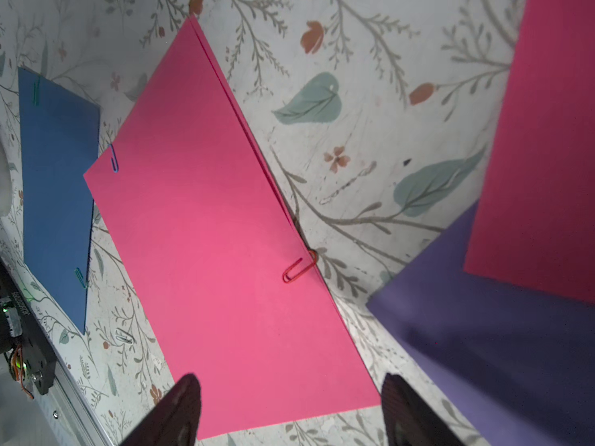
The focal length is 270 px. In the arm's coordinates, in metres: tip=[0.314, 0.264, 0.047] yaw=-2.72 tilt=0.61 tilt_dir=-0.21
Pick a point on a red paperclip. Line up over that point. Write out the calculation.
Red paperclip: at (298, 269)
Spot straight below the gripper: (335, 341)
Gap right in the image ≈ -0.021 m
Gap up in the image ≈ 0.030 m
Image right, in the arm's axes = (cos(yaw), sin(yaw)) = (cos(-2.72), sin(-2.72)) = (-0.912, -0.409)
Image up, in the arm's axes = (-sin(yaw), cos(yaw)) = (0.409, -0.912)
Move = gap right × image right + gap up × image up = -0.021 × (-0.912, -0.409) + 0.030 × (0.409, -0.912) = (0.031, -0.019) m
Goal = tip + move = (0.314, 0.264) + (0.031, -0.019) = (0.345, 0.245) m
Length of the move = √(0.031² + (-0.019)²) = 0.036 m
Lined up before moving (within 0.02 m)? 0.036 ≥ 0.02, so no
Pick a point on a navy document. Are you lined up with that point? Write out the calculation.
Navy document: at (58, 187)
Spot straight below the gripper: (335, 341)
Gap right in the image ≈ -0.283 m
Gap up in the image ≈ 0.073 m
Image right, in the arm's axes = (cos(yaw), sin(yaw)) = (cos(-2.72), sin(-2.72)) = (-0.912, -0.409)
Image up, in the arm's axes = (-sin(yaw), cos(yaw)) = (0.409, -0.912)
Move = gap right × image right + gap up × image up = -0.283 × (-0.912, -0.409) + 0.073 × (0.409, -0.912) = (0.288, 0.049) m
Goal = tip + move = (0.314, 0.264) + (0.288, 0.049) = (0.602, 0.313) m
Length of the move = √(0.288² + 0.049²) = 0.292 m
Lined up (within 0.02 m)? 0.292 ≥ 0.02, so no
